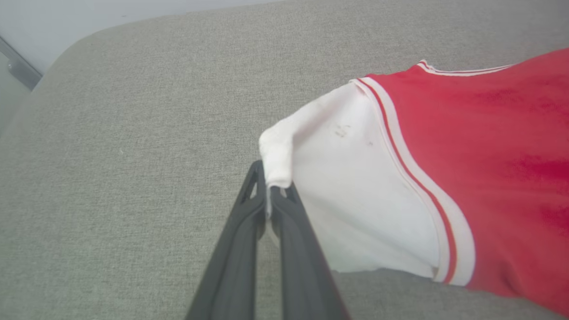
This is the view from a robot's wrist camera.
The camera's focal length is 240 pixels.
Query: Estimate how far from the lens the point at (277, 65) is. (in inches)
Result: 9.7 inches
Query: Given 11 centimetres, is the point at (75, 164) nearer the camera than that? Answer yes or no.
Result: no
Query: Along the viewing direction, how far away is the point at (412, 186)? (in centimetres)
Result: 15.8 centimetres
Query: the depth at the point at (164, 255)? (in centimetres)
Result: 16.6 centimetres
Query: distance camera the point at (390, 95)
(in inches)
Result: 7.8 inches
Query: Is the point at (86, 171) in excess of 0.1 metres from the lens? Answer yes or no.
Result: yes
